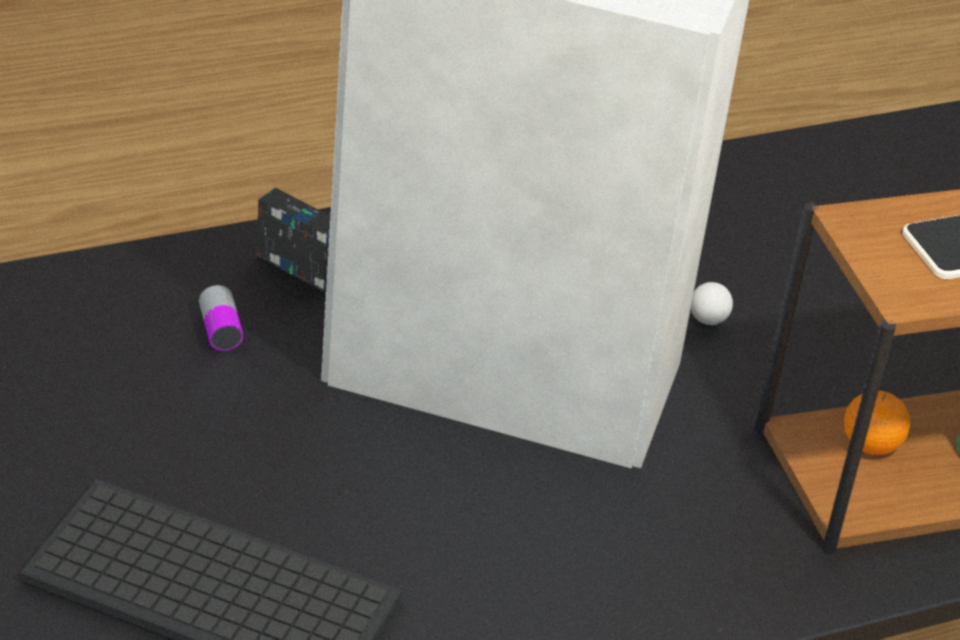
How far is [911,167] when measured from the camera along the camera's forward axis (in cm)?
253.6

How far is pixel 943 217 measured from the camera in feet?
6.59

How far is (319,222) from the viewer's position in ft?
7.36

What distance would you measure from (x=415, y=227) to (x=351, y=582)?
12.68 inches

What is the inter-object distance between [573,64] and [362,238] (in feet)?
0.96

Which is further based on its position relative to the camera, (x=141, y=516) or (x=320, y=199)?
(x=320, y=199)

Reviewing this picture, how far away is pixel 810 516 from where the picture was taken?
2.09 meters

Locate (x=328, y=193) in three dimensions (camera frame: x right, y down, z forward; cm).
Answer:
(-26.5, -22.1, 394.5)

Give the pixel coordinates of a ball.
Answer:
[711,303]

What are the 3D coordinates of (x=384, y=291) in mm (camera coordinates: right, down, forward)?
(-88, -26, 2076)

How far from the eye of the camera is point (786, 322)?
81.96 inches

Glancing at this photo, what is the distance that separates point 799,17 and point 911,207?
2579 millimetres

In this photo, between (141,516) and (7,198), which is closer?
(141,516)

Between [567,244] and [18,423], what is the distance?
0.54 m

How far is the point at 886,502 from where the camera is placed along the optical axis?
2.09 metres

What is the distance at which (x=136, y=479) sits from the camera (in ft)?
6.72

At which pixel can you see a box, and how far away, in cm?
(294, 237), 226.1 cm

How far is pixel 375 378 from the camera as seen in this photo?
2.15 metres

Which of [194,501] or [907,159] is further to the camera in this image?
[907,159]
